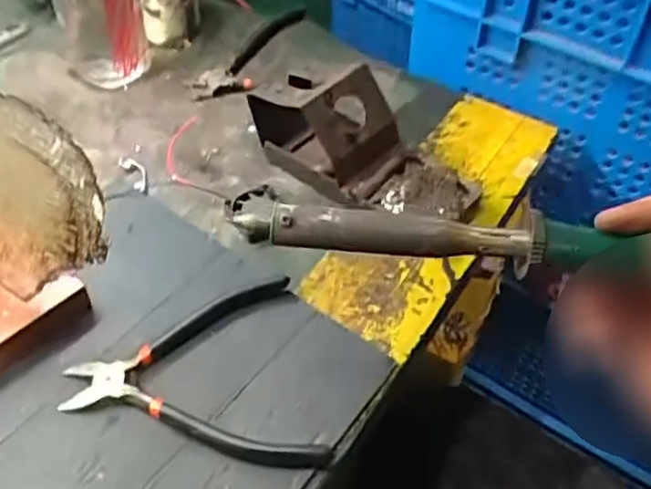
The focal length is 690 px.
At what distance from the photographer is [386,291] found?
47.0 cm

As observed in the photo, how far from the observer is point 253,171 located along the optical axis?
1.802 ft

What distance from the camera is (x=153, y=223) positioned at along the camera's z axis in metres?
0.496

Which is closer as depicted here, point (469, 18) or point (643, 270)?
point (643, 270)

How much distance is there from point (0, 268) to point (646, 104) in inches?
19.32

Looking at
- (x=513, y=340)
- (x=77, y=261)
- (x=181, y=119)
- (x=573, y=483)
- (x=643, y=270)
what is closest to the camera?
(x=643, y=270)

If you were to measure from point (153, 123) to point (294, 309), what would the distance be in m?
0.230

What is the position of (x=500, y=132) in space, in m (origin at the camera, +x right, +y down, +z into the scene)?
(0.150, -0.096, 0.593)

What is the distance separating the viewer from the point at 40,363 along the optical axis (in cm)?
41.3

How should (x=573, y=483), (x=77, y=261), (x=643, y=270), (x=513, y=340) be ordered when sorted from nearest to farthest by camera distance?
1. (x=643, y=270)
2. (x=77, y=261)
3. (x=573, y=483)
4. (x=513, y=340)

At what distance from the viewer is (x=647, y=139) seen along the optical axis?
571 mm

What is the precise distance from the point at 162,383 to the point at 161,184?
17.4cm

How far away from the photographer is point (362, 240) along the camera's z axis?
32.6 centimetres

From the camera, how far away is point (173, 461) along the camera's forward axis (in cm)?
37.6

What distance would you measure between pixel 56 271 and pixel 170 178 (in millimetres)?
141

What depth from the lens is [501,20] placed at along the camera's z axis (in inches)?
22.85

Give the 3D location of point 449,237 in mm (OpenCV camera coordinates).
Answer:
(59, -3, 326)

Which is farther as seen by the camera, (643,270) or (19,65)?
(19,65)

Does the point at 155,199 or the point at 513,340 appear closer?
the point at 155,199

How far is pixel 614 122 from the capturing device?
59.2 cm

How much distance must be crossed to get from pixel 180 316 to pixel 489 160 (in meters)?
0.285

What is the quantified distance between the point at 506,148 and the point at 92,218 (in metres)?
0.348

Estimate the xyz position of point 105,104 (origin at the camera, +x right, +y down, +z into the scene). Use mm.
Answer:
(-190, -121, 593)
